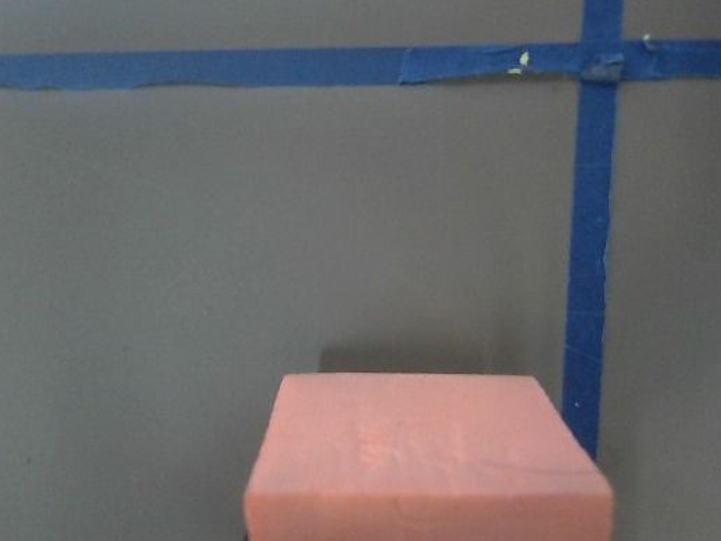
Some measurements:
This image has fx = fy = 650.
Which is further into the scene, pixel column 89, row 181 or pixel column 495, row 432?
Pixel column 89, row 181
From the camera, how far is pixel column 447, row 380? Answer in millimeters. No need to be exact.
Approximately 165 millimetres
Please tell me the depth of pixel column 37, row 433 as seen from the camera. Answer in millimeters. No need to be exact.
Approximately 190 millimetres
